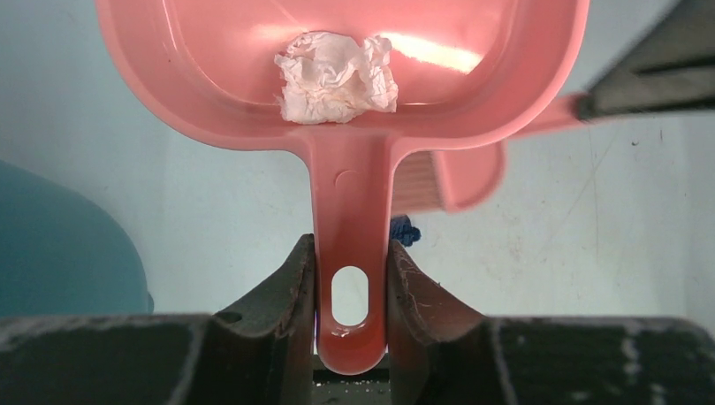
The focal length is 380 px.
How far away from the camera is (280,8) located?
0.131 m

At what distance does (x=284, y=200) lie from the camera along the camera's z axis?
385 millimetres

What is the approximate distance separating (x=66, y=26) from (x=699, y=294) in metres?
0.780

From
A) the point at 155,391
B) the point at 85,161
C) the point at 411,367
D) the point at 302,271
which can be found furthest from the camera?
the point at 85,161

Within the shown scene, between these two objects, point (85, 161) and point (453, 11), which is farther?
point (85, 161)

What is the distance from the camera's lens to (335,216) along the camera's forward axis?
0.124 metres

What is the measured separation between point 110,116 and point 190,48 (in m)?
0.292

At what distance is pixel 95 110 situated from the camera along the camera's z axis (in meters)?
0.359

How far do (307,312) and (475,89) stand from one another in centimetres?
9.9

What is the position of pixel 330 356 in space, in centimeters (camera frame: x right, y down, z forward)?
(-0.9, 5.3, 13.1)

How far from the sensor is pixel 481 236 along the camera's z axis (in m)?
0.424

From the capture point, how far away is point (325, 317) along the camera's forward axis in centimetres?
13.0

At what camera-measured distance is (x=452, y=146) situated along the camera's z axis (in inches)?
4.69

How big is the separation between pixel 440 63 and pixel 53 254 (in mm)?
216

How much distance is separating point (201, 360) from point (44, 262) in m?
0.205

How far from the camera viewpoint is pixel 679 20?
19.7cm

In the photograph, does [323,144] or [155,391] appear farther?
[323,144]

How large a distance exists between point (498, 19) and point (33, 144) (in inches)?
15.96

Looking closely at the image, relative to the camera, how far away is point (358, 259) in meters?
0.127

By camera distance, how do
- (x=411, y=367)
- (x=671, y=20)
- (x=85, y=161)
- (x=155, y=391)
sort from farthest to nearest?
(x=85, y=161) > (x=671, y=20) > (x=411, y=367) > (x=155, y=391)

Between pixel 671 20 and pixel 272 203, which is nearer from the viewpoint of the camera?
pixel 671 20

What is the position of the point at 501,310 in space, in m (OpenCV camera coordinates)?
(0.160, 0.120, 0.419)

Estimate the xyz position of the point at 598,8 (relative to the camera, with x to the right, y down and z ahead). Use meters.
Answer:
(0.323, -0.259, 0.499)
